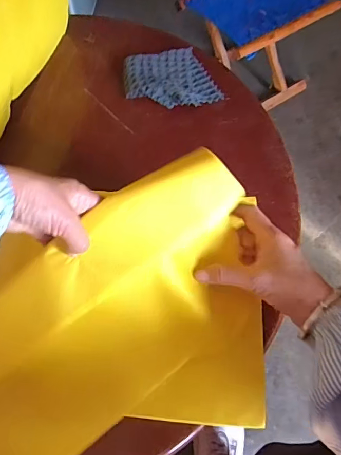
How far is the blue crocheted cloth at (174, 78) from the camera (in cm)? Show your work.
Opposite edges: (125, 97), (218, 87)
Real size ≈ 14.6 cm
Size in pixels = √((218 − 125)² + (97 − 87)²) = 94 px
Focal length ≈ 400 px
Distance = focal length × real size / size in pixels = 400 × 14.6 / 94 = 62.1 cm
